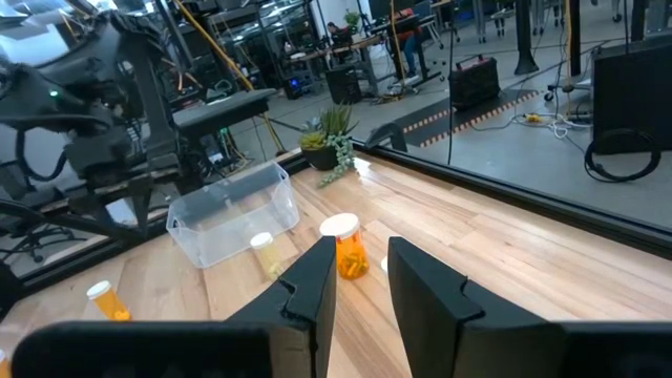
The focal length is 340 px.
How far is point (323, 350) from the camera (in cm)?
7.5
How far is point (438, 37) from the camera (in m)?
4.755
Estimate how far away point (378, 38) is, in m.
4.101
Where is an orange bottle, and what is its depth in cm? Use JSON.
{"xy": [339, 226], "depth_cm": 38.8}
